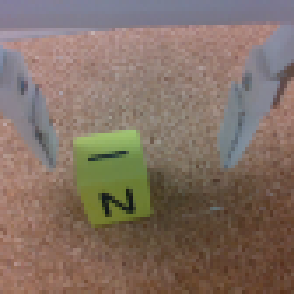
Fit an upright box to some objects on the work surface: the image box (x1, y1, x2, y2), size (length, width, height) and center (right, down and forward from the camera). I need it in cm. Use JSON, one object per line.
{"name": "yellow-green cube", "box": [74, 130, 150, 228], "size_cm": [3.4, 3.3, 3.7], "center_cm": [-1.7, 1.7, 19.5]}

